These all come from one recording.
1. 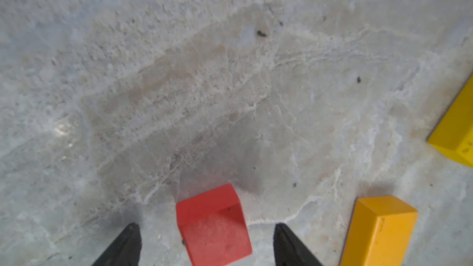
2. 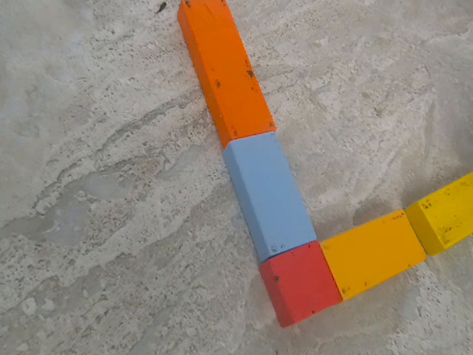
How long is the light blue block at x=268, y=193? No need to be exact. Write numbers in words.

fifty-nine millimetres

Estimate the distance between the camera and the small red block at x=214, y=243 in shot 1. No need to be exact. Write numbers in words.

ninety-five millimetres

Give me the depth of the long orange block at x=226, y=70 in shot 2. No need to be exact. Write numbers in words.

two hundred sixty-nine millimetres

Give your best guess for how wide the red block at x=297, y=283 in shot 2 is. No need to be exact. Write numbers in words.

thirty-three millimetres

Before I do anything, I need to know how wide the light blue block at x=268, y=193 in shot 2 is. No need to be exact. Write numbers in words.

thirty-two millimetres

